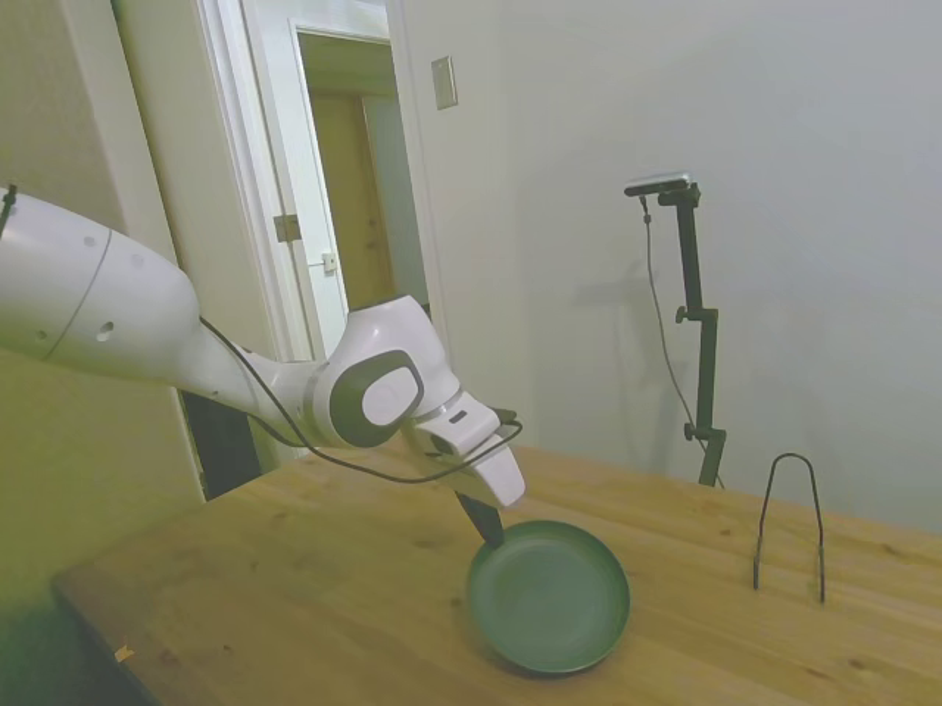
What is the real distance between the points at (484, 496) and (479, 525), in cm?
10.4
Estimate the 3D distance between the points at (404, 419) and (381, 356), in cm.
6.8
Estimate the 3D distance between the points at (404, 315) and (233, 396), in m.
0.192
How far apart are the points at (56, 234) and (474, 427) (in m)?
0.396
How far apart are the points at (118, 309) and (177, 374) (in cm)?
11.3
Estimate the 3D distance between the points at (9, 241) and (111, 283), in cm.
6.0
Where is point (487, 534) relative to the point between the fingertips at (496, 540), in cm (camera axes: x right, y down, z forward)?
-1.2, -1.3, -1.9
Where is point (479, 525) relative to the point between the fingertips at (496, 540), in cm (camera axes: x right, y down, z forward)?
-2.3, -2.2, -1.1
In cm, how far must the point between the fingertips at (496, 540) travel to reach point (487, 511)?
5.7
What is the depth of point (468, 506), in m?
0.724
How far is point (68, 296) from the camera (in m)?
0.389
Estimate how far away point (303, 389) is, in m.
0.587
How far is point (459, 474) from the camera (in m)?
0.670
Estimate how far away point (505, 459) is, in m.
0.624
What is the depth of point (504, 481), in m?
0.620
